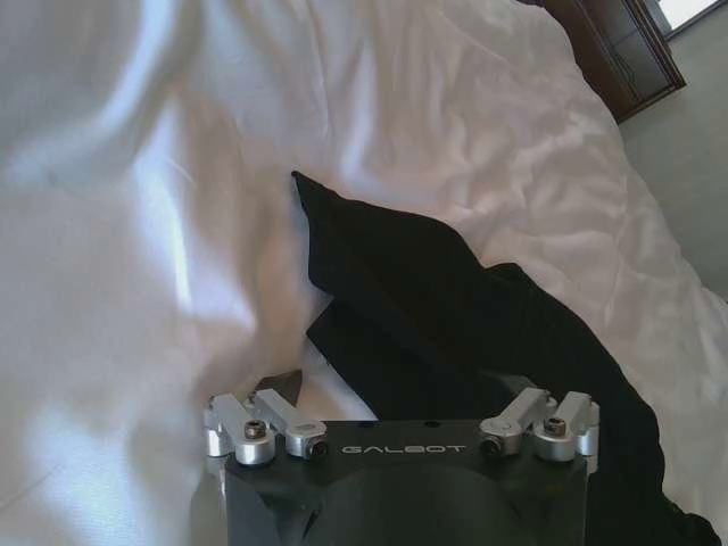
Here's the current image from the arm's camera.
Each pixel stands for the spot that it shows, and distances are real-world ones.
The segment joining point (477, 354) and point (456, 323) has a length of 2.5 cm.
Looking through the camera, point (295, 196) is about 25.4 cm away.
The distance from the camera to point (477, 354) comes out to 29.7 cm.
